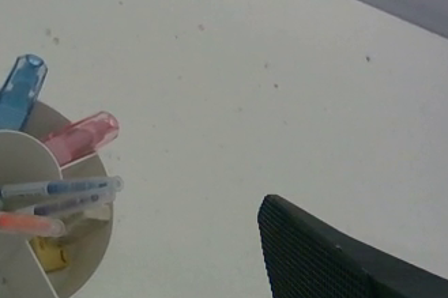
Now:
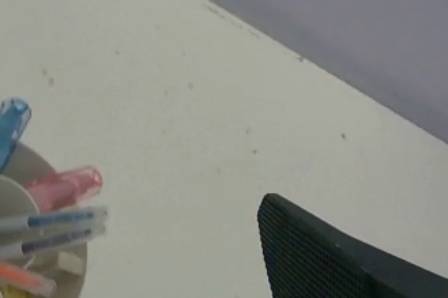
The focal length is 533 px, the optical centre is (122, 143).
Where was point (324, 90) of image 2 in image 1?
[343, 14]
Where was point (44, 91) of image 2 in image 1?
[52, 49]
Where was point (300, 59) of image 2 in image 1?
out of view
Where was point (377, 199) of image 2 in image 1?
[410, 119]
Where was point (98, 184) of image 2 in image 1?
[115, 128]
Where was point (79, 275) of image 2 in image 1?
[107, 222]
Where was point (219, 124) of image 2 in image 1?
[236, 61]
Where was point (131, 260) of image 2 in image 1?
[161, 206]
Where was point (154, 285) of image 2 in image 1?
[187, 228]
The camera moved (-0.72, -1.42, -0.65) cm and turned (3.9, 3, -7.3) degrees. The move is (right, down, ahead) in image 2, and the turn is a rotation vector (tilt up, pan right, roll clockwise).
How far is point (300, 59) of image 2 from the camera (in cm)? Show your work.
Match in image 1: out of view, so can't triangulate
Depth by eye ≈ 76.6 cm
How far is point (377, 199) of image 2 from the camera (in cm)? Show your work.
Match in image 1: (410, 119)
Lens distortion: small
Corrected for the turn = (410, 119) rotated by (-3.9, -3, 7.3) degrees = (374, 189)
Parallax in y = 189 − 199 = -10 px
Pixels from centre = 189 − 143 = 46 px
Depth = (focal length × move down − pixels from centre × move ahead) ÷ parallax = (533 × (-1.42) − 46 × (-0.65)) ÷ (-10) = (-756.86 − (-29.9)) ÷ (-10) = -726.96 ÷ (-10) = 72.7 cm
